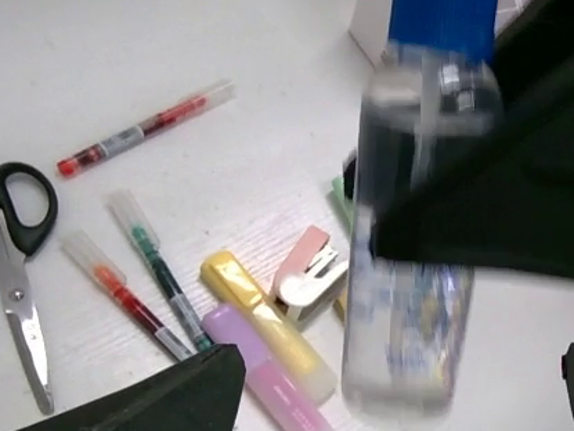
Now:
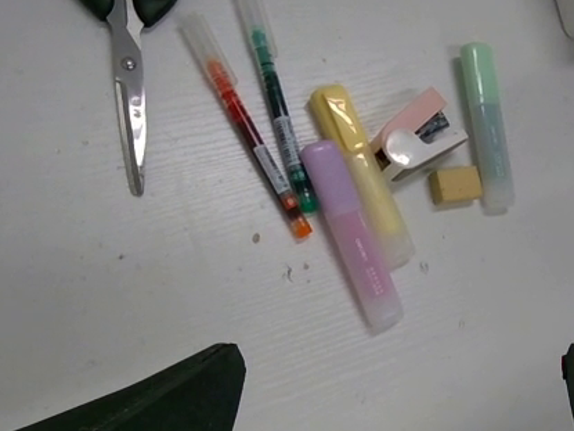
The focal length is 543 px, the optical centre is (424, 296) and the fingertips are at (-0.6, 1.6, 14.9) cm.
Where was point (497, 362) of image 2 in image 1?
out of view
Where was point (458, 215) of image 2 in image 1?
[371, 330]
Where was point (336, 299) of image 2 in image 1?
out of view
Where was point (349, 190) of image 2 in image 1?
[256, 343]
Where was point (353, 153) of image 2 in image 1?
[251, 308]
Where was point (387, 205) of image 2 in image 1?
[299, 345]
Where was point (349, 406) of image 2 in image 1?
out of view
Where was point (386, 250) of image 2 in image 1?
[308, 387]
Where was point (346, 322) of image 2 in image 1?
out of view
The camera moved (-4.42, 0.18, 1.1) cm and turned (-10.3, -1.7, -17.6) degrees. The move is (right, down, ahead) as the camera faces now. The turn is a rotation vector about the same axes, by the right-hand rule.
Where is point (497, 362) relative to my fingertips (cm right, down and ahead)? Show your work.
In image 1: out of view, so can't triangulate
Depth ≈ 37.5 cm
Right of the camera = (x - centre x) * depth / focal length = (497 - 424) * 37.5 / 543 = 5.0 cm
Down from the camera = (y - centre y) * depth / focal length = (362 - 296) * 37.5 / 543 = 4.6 cm
Offset = (right, down, depth) - fingertips = (5.0, 4.6, 37.5) - (-0.6, 1.6, 14.9) = (5.6, 3.0, 22.6) cm
Between the fingers? no
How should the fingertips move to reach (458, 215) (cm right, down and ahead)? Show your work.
In image 1: (371, 330)
Lens distortion: small
Without the rotation = (371, 330) rotated by (10.3, 1.7, 17.6) degrees = (394, 218)
Parallax in x = 394 - 458 = -64 px
Pixels from centre = 394 - 424 = -30 px
Depth = (focal length * move right - pixels from centre * move ahead) / parallax = (543 * (-4.42) - (-30) * 1.1) / (-64) = (-2400.06 - (-33)) / (-64) = -2367.06 / (-64) = 37.0 cm
Right of the camera = (x - centre x) * depth / focal length = (458 - 424) * 37.0 / 543 = 2.3 cm
Down from the camera = (y - centre y) * depth / focal length = (215 - 296) * 37.0 / 543 = -5.5 cm
Offset = (right, down, depth) - fingertips = (2.3, -5.5, 37.0) - (-0.6, 1.6, 14.9) = (2.9, -7.1, 22.1) cm
Between the fingers? no
